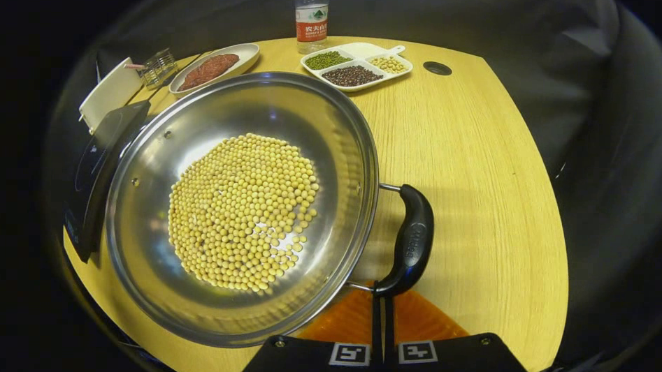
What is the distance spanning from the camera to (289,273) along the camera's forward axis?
0.545 ft

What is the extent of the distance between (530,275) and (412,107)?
27.2cm

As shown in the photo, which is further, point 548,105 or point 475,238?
point 548,105

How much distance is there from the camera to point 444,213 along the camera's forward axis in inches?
7.34

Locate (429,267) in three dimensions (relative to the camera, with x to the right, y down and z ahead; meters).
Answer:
(0.080, 0.078, 0.163)

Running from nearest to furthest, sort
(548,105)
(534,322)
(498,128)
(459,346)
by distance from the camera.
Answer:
(459,346), (534,322), (498,128), (548,105)

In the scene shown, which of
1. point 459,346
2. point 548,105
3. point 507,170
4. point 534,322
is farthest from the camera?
point 548,105

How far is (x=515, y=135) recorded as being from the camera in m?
0.231

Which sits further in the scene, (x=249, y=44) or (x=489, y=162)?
(x=249, y=44)

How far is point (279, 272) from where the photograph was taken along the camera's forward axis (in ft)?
0.549

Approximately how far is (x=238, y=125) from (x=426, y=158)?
8.80 inches

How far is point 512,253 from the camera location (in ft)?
0.503

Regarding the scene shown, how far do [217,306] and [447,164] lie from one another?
273mm

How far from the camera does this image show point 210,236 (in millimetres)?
188

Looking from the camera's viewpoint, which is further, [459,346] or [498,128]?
[498,128]

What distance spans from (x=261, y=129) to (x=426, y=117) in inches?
8.06

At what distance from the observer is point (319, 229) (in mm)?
183

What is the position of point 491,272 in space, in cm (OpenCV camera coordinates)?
(13.9, 9.0, 14.9)

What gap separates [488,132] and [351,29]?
0.434 metres

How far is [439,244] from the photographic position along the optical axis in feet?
0.564

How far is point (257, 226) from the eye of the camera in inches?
7.51

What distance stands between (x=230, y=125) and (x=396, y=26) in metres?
0.453

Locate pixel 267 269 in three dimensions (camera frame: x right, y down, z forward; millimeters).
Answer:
(-55, 77, 169)
